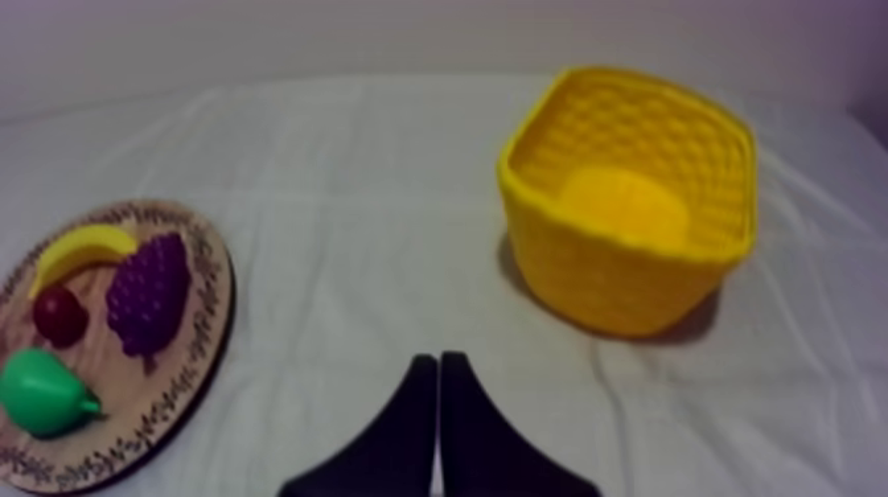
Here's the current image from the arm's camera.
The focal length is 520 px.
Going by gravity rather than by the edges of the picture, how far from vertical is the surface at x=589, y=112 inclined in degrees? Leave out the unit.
11
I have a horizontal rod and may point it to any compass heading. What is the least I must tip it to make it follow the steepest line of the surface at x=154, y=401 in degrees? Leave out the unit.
8
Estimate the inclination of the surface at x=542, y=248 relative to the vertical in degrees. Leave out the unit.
6
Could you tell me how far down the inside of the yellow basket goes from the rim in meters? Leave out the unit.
0.101
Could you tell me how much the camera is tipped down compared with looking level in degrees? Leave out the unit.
48
